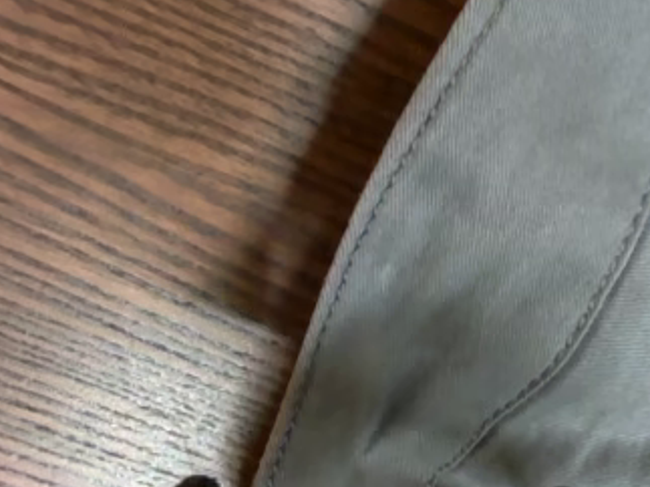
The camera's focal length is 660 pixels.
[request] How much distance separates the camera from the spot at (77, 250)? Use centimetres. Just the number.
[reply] 11.8
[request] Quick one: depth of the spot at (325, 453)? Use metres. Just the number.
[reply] 0.123
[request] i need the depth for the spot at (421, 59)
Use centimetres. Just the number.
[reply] 11.1
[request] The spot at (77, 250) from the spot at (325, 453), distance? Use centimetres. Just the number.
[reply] 5.8
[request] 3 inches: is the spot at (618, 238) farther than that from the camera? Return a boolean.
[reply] true
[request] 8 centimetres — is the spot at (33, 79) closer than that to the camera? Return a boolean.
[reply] false
